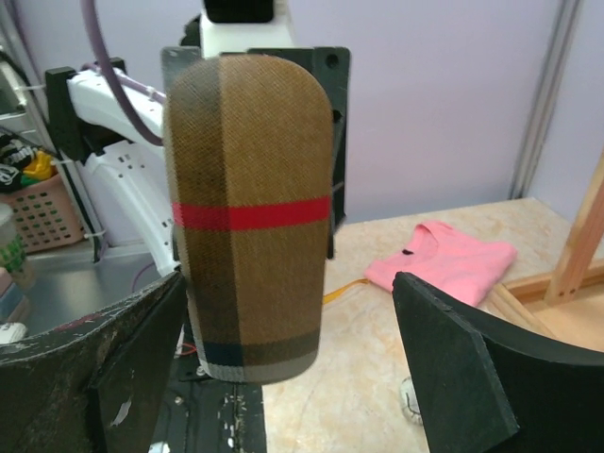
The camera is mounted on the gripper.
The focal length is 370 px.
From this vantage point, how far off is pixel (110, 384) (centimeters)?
8.7 centimeters
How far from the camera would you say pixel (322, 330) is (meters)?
0.610 meters
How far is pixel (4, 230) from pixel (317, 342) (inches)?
28.4 inches
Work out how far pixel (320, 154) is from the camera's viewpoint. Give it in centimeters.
13.5 centimeters
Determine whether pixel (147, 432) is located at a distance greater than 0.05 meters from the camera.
yep
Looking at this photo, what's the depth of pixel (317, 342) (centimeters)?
18.7 centimeters
